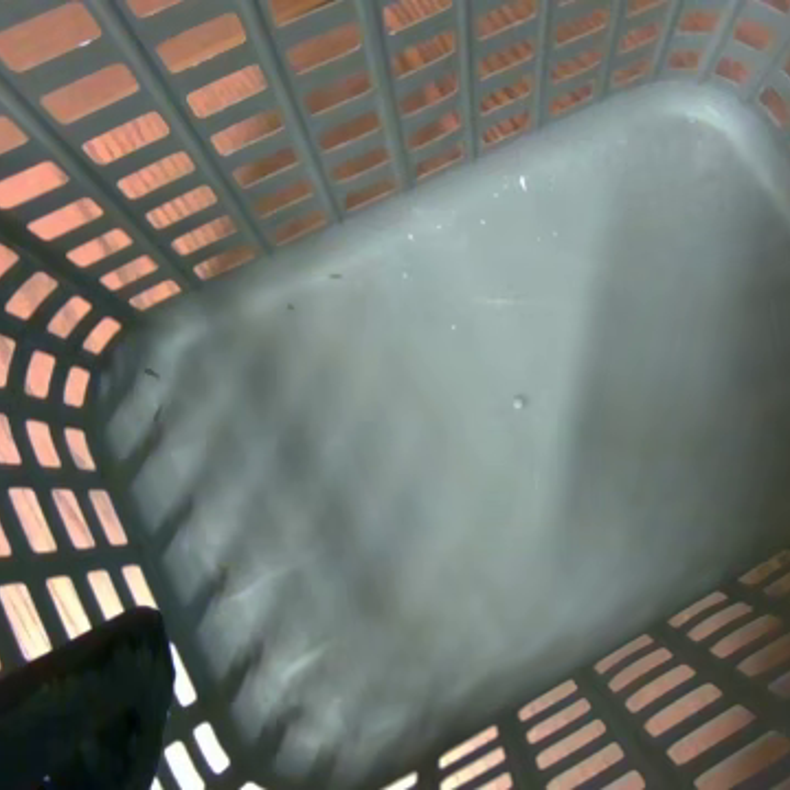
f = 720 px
1. Camera-to-grey basket seen at (510, 418) range?
Roughly 33.4cm.
2. What left-right shift would put the TCP in line with the grey basket seen at (510, 418)?
0.9cm to the right.
